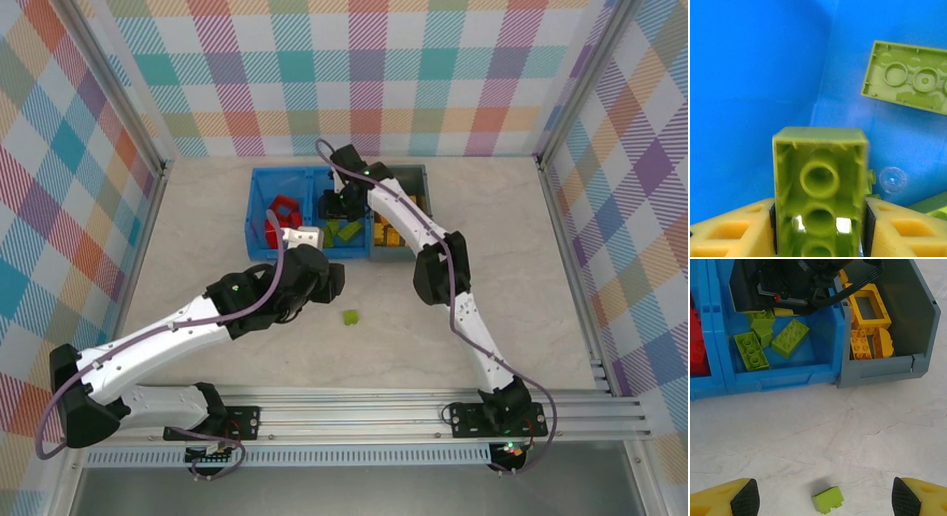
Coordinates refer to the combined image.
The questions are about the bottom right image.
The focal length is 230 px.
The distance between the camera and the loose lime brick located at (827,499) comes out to 281 millimetres.
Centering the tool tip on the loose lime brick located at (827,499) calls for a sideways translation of 5 millimetres right.
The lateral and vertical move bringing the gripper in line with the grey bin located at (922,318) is 153 millimetres right and 32 millimetres up.
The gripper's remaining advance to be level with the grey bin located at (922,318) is 309 millimetres.
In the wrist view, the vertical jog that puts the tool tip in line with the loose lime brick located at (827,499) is 156 millimetres down.
